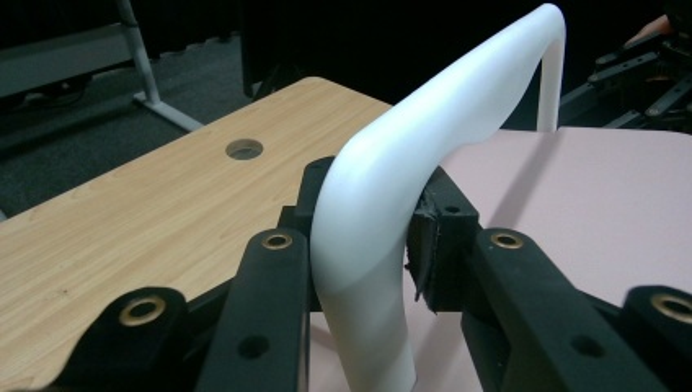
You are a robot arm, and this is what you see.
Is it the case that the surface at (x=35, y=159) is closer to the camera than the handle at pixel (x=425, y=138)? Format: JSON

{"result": false}

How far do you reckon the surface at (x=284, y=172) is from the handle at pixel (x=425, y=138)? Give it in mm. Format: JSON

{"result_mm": 371}

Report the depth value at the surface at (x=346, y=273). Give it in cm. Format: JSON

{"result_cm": 8.4}

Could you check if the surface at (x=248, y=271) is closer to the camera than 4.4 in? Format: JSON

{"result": true}

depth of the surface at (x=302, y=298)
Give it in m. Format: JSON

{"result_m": 0.062}

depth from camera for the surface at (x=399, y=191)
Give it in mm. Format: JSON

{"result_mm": 86}

